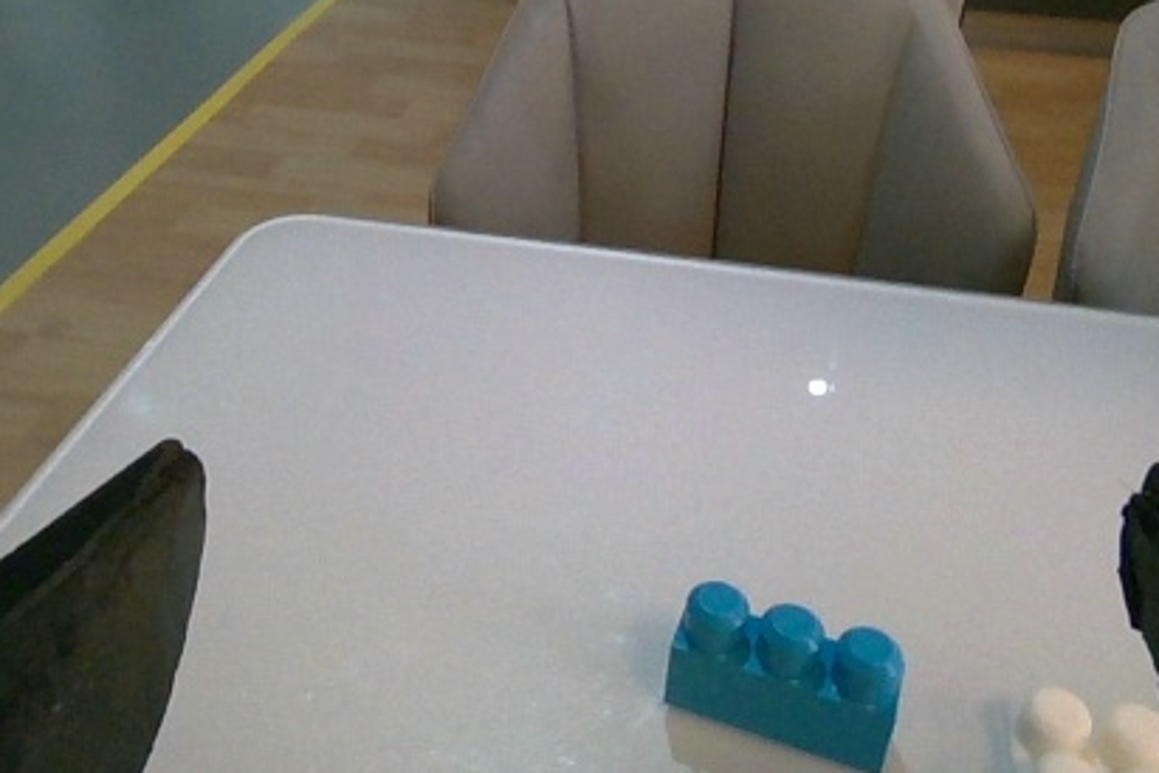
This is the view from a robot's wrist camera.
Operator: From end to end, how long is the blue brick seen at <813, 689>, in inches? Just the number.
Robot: 3.6
